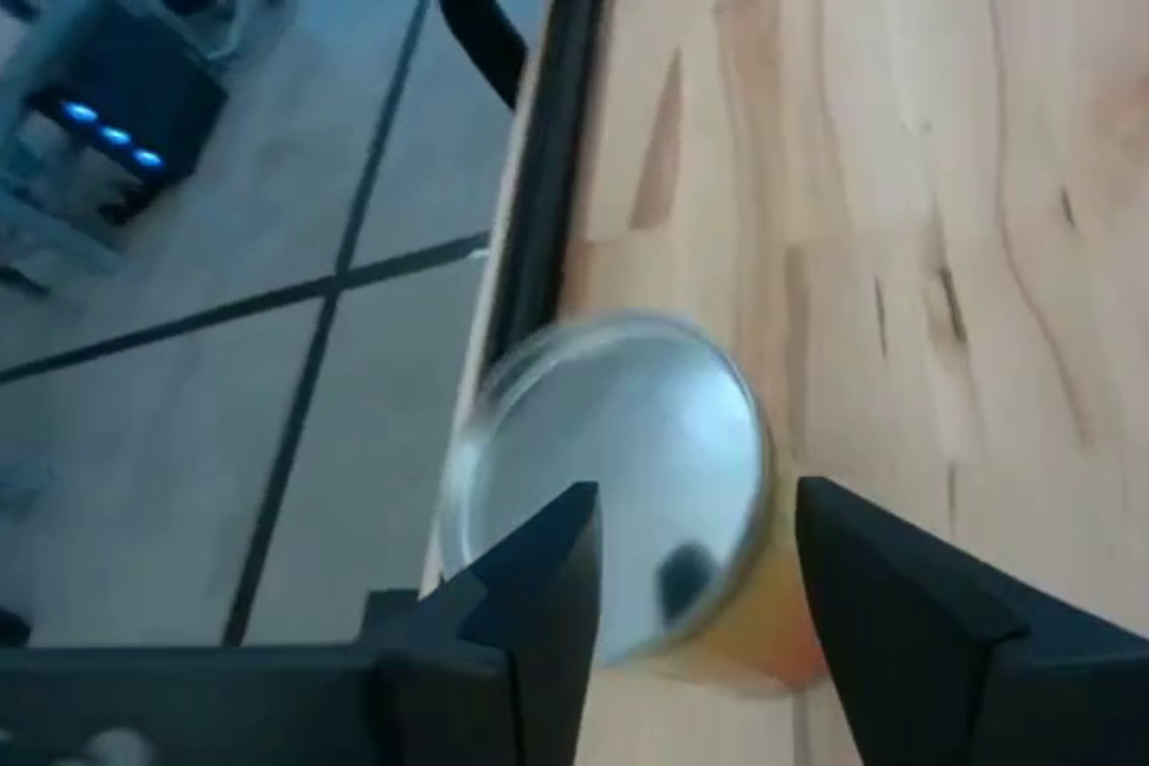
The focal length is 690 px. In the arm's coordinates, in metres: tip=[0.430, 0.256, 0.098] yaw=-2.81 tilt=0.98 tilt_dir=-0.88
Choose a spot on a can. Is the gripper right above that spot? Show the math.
Can: at (618, 407)
Going straight down, the gripper lands at: (705, 516)
Error right in the image ≈ -0.015 m
Error up in the image ≈ 0.024 m
Image right, in the arm's axes = (cos(yaw), sin(yaw)) = (cos(-2.81), sin(-2.81)) = (-0.946, -0.326)
Image up, in the arm's axes = (-sin(yaw), cos(yaw)) = (0.326, -0.946)
Move = error right × image right + error up × image up = -0.015 × (-0.946, -0.326) + 0.024 × (0.326, -0.946) = (0.022, -0.018) m
New position = tip + move = (0.430, 0.256) + (0.022, -0.018) = (0.452, 0.238) m
Distance to move = √(0.022² + (-0.018)²) = 0.028 m
Lined up (within 0.02 m)? 0.028 ≥ 0.02, so no
